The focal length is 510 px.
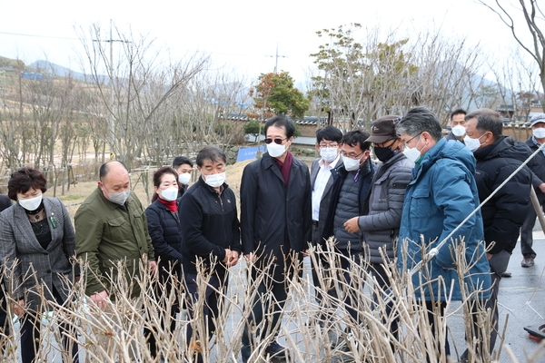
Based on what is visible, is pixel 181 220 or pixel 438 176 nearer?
pixel 438 176

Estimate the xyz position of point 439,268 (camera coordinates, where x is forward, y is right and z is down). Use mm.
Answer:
(2836, 928, 483)

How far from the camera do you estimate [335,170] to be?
411 cm

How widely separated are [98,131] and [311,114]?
38.9ft

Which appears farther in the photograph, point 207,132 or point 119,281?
point 207,132

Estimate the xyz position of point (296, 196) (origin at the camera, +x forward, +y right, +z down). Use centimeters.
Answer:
(377, 18, 11)

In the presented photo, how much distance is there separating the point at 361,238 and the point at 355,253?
138mm

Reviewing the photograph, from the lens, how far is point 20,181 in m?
3.21

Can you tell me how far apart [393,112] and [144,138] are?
6754 millimetres

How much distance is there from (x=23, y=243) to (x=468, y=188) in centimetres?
270

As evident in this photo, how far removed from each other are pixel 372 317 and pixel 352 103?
1035cm

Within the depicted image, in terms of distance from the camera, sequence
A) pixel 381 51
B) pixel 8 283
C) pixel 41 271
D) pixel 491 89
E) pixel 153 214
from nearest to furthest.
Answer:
pixel 8 283
pixel 41 271
pixel 153 214
pixel 381 51
pixel 491 89

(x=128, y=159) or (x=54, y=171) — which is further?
(x=54, y=171)

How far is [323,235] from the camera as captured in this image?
13.4 ft

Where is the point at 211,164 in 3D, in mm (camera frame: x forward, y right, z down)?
(3623, -436, -120)

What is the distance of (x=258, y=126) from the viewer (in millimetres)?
26859

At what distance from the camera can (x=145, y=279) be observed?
2.03 m

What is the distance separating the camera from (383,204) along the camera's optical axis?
338cm

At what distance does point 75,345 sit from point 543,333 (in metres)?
3.56

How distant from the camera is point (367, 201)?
3.69m

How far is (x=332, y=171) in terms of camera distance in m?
4.15

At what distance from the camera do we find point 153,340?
3574mm

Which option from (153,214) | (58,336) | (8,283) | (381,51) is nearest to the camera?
(58,336)
